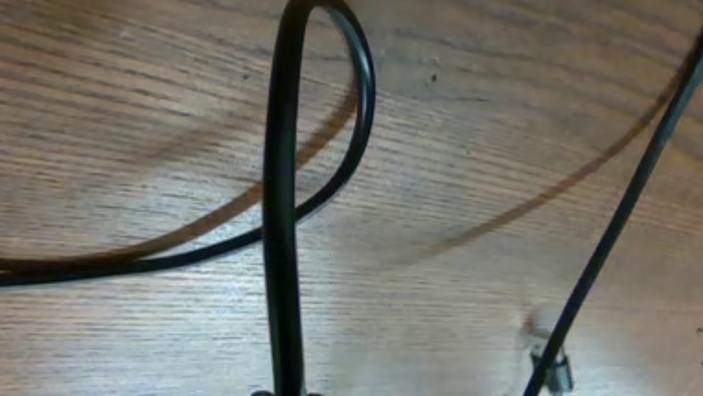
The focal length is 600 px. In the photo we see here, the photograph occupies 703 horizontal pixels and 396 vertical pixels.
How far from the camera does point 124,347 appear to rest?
144mm

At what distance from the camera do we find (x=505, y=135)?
155mm

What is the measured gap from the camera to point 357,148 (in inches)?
5.26

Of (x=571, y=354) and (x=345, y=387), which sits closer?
(x=345, y=387)

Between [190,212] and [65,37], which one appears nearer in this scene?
[65,37]

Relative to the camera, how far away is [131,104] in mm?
104

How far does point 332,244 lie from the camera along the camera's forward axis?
153mm

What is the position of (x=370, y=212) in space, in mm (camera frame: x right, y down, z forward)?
(5, 4, 151)

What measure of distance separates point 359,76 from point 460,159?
4.4 centimetres

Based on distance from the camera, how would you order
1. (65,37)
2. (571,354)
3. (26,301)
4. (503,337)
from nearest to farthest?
(65,37) → (26,301) → (503,337) → (571,354)

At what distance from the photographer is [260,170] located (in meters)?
0.126

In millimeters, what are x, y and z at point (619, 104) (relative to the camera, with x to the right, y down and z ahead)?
(71, -25, 167)

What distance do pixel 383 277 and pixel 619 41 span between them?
3.34 inches

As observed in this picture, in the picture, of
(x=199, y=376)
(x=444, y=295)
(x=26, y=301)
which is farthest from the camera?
(x=444, y=295)

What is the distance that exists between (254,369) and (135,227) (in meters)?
0.072

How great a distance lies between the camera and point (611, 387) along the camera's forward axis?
33.7 centimetres

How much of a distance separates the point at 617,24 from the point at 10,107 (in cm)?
13.2

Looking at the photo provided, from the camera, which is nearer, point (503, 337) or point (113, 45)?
point (113, 45)

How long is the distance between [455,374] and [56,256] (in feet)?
0.550

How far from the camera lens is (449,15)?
4.84 inches

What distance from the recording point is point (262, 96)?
115 mm

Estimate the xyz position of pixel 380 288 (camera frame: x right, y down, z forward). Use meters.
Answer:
(0.008, 0.026, 0.175)

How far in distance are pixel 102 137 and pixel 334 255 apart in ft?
0.230
